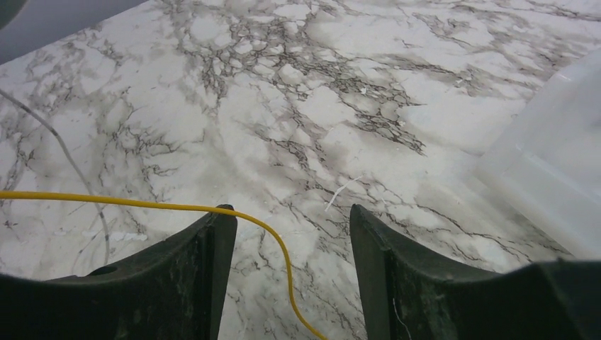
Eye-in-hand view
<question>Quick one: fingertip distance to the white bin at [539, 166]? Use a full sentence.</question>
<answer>Measured at the fingertips, my distance to the white bin at [539, 166] is 5.4 in.</answer>
